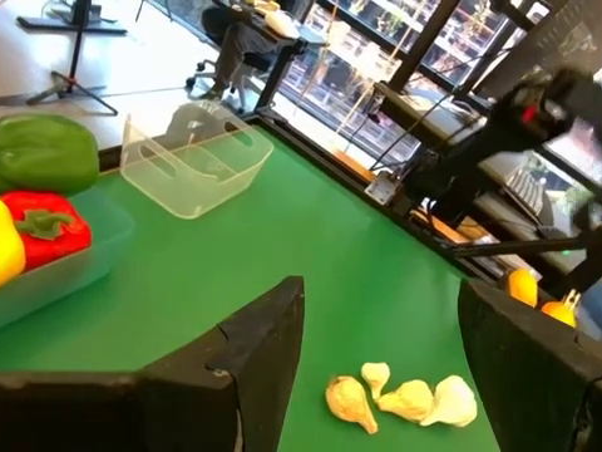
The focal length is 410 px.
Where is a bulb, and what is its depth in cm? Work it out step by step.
Position in the image: (345, 394)
Edges: (333, 413), (366, 401)
Span in the image = √((366 − 333)² + (413 − 401)²) = 35 px
Physical span ≈ 3.7 cm
Depth = focal length × physical span ÷ span in the image = 410 × 3.7 ÷ 35 = 43.3 cm
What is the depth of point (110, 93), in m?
2.308
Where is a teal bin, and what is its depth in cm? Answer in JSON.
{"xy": [49, 283], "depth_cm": 33.6}
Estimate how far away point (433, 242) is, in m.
0.861
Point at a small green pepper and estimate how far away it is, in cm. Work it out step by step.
Position in the image: (35, 148)
Edges: (35, 190), (38, 115)
Span in the image = √((38 − 35)² + (190 − 115)²) = 75 px
Physical span ≈ 6.5 cm
Depth = focal length × physical span ÷ span in the image = 410 × 6.5 ÷ 75 = 35.5 cm
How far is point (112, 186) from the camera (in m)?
0.514
